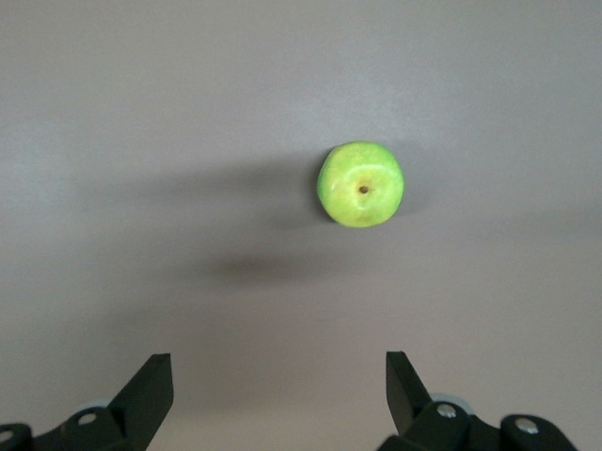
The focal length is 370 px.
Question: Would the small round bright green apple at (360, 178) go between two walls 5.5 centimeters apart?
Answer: no

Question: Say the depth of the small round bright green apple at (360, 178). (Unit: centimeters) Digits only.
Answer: 32

